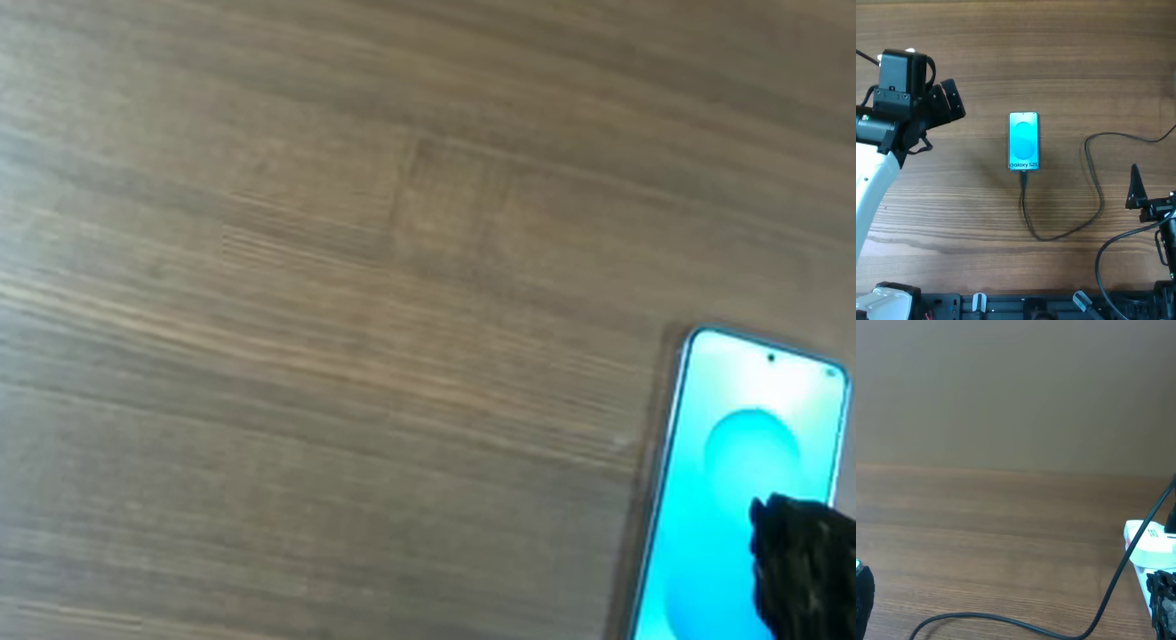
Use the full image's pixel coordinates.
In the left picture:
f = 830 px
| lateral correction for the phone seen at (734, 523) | Right. |
